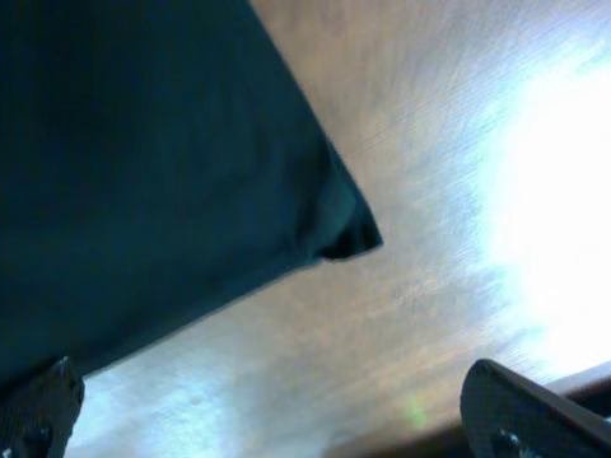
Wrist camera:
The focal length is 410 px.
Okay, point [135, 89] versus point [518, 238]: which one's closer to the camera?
Point [135, 89] is in front.

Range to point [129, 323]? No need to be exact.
About 292 millimeters from the camera.

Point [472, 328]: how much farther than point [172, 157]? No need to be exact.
Looks like 47 millimeters.

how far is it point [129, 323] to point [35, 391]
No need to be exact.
The distance is about 235 millimeters.

